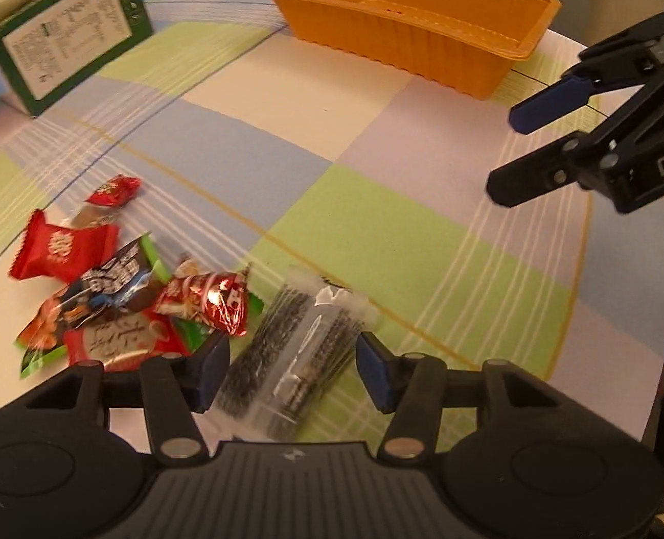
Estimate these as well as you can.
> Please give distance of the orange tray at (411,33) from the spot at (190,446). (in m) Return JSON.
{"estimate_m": 0.303}
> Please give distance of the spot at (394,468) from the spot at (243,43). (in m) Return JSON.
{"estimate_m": 0.418}
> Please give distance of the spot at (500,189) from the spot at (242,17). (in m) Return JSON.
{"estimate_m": 0.416}
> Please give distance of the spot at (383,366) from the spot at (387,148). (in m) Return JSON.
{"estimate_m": 0.186}
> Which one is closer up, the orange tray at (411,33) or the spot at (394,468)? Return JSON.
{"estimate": "spot at (394,468)"}
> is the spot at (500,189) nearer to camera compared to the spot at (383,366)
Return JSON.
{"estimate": false}
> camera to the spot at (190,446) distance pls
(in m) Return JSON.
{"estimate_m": 0.060}
